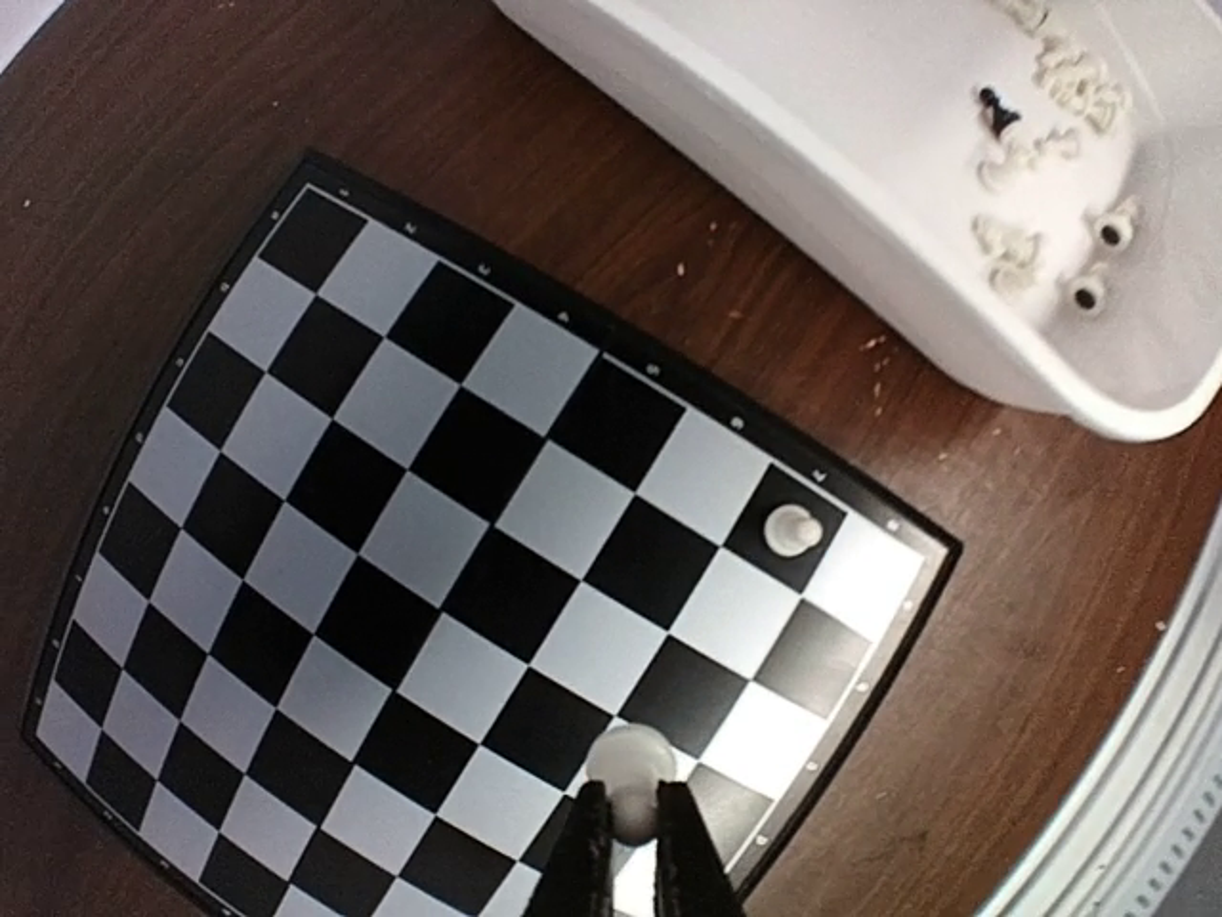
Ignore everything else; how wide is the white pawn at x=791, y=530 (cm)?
1.6 cm

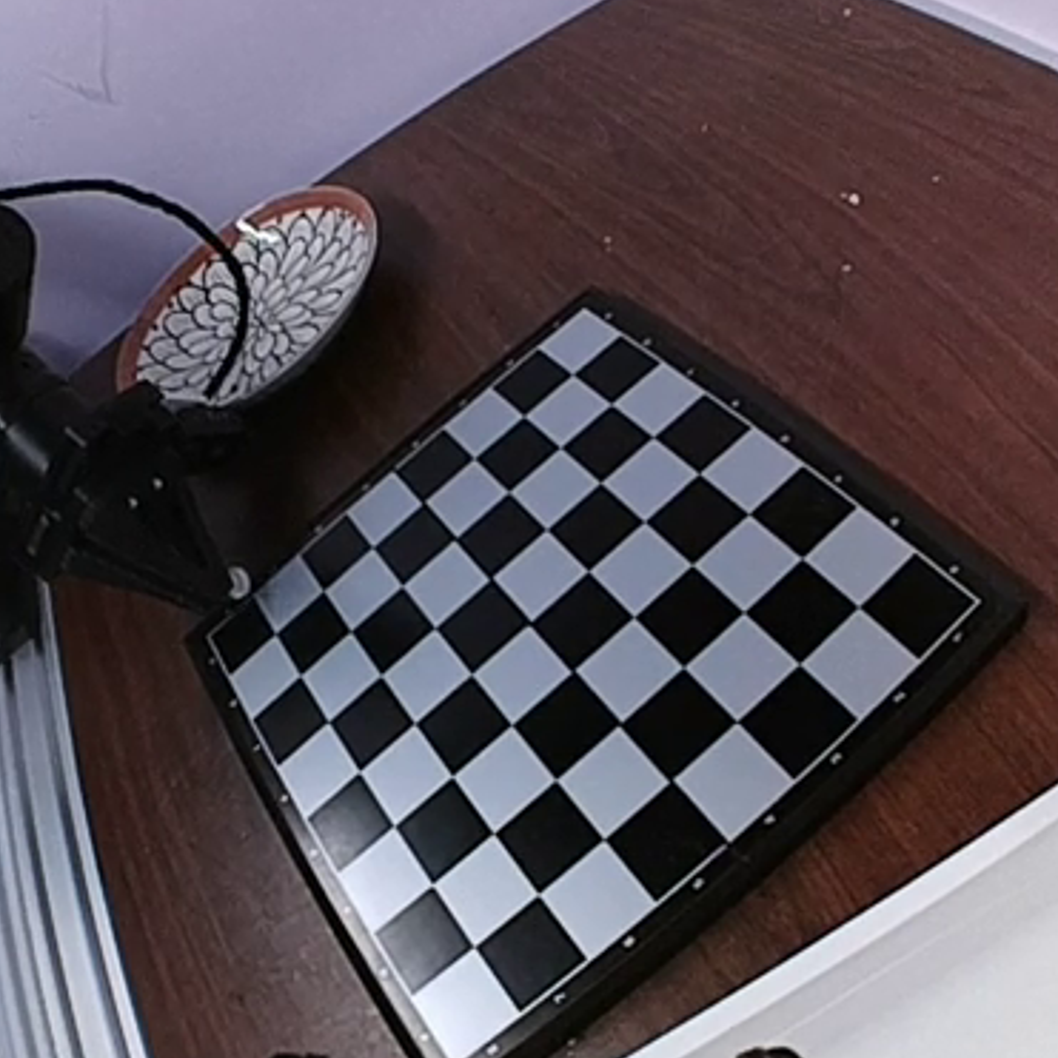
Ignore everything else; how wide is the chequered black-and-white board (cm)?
28.0 cm

